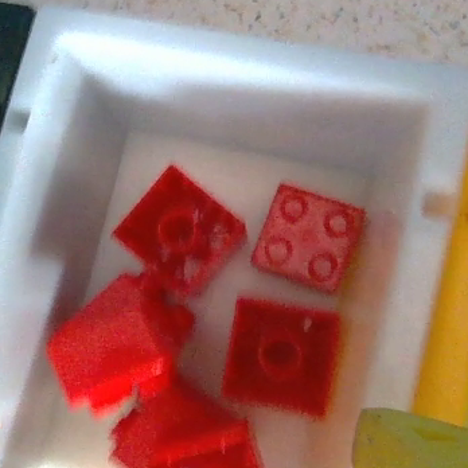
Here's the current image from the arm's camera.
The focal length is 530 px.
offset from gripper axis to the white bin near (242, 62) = right 2 cm, up 5 cm
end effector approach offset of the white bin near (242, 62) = 8 cm
